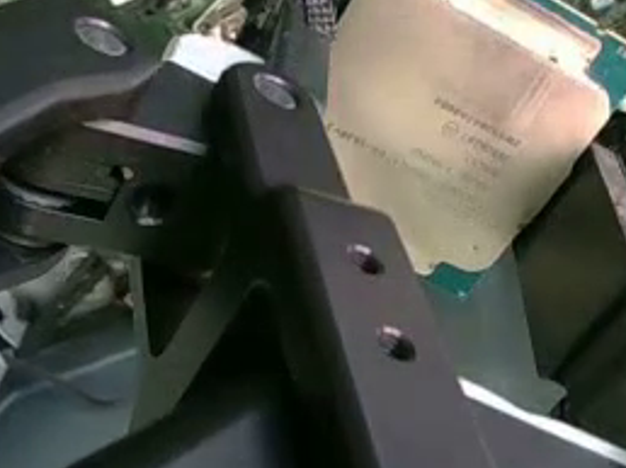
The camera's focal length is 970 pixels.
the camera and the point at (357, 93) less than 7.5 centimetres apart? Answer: no
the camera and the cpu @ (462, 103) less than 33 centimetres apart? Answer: yes
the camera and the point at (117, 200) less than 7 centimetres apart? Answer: no
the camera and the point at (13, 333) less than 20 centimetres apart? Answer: no
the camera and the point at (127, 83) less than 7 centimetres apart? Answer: no
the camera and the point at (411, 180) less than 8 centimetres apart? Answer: no
